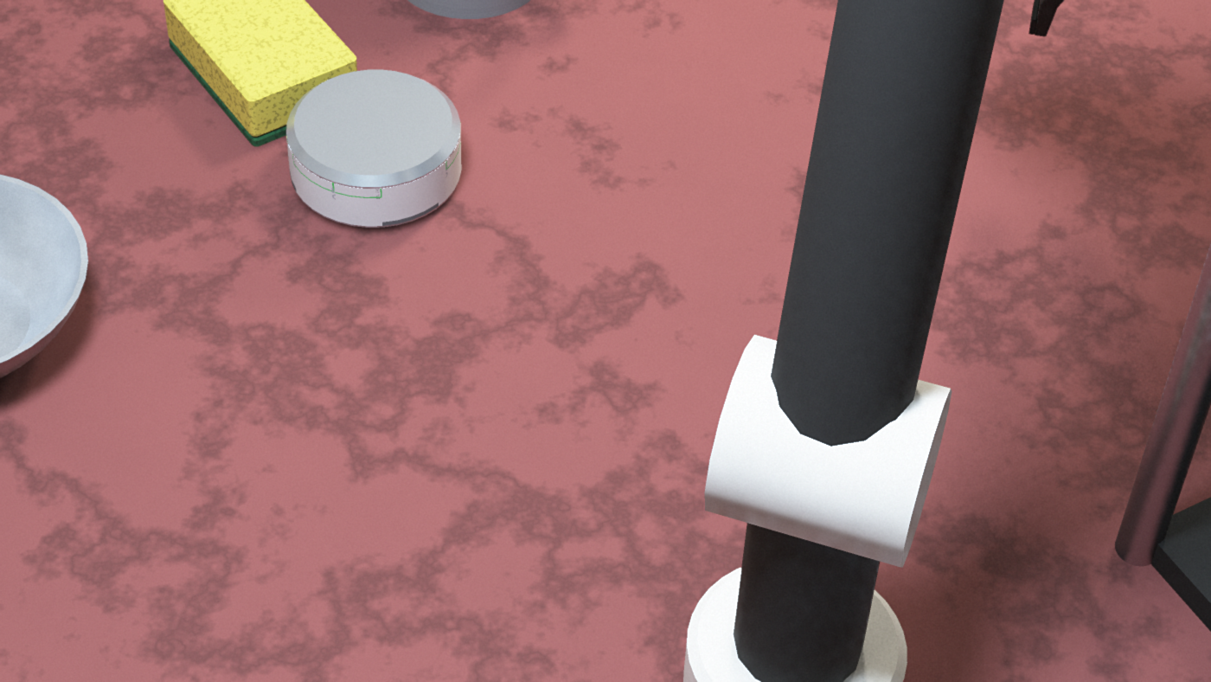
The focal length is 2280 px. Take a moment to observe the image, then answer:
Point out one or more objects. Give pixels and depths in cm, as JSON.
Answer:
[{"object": "sponge", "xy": [256, 57], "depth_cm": 114.7}]

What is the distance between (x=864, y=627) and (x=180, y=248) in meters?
0.40

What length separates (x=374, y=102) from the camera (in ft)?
3.69

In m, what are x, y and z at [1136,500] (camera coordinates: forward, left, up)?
(0.965, -0.224, -0.067)

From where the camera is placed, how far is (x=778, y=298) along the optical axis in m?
1.09

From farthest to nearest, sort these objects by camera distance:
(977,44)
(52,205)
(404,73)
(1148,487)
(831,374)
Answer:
(404,73)
(52,205)
(1148,487)
(831,374)
(977,44)

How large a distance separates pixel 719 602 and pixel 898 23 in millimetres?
306

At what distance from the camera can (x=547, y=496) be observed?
100.5cm

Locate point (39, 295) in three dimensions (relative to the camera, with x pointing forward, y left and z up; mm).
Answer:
(1066, 264, 21)

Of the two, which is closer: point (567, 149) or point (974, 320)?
point (974, 320)

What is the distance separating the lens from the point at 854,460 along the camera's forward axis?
79.2 cm

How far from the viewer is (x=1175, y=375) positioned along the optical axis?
35.71 inches

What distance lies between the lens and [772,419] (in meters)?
0.80

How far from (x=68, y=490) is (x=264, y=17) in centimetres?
29.3

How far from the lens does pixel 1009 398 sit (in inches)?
41.45

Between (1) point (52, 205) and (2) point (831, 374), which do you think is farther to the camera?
(1) point (52, 205)

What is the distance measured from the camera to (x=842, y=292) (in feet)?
2.49

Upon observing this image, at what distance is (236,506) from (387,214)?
7.11 inches
